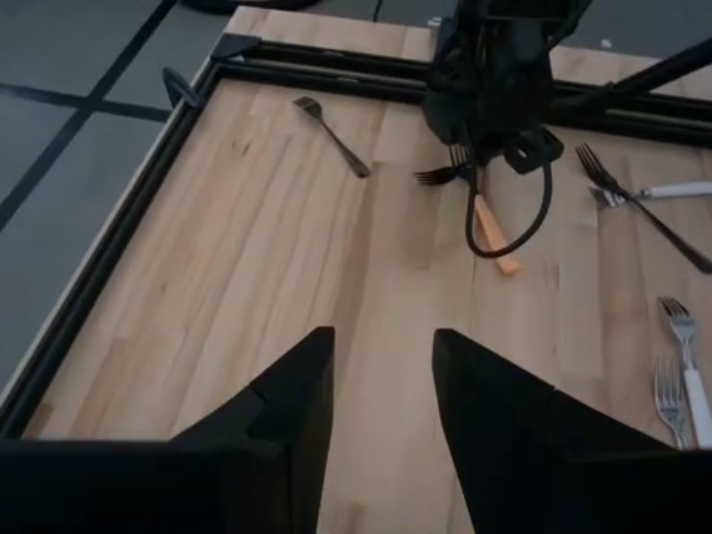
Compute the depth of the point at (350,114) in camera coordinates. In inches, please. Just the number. 26.1
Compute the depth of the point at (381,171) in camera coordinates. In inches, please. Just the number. 23.9
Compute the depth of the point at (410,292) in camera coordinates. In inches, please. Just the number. 20.2
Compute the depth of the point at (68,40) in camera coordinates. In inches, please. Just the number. 85.3
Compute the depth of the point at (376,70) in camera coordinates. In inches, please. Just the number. 27.5
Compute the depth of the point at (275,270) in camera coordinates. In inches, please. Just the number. 20.7
